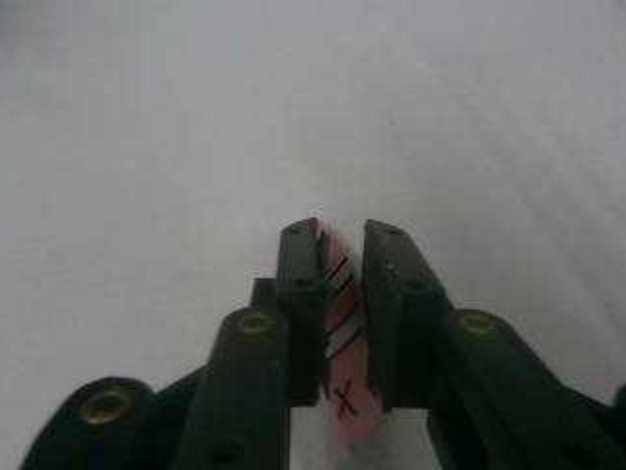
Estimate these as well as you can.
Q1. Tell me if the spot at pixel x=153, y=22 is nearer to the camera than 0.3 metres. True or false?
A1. true

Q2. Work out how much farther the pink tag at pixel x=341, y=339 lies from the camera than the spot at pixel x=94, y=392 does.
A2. 0.034 metres

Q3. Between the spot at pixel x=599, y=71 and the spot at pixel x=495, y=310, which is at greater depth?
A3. the spot at pixel x=599, y=71

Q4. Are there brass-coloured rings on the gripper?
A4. Yes, there are brass-coloured rings on the gripper's black parts.

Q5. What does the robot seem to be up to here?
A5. It seems to be grasping or letting go of a small flat pink piece on a pale surface.

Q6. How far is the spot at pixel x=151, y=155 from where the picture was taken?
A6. 0.143 metres

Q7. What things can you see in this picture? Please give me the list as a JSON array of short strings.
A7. ["black two-fingered gripper", "flat pink piece with black markings", "pale surface"]

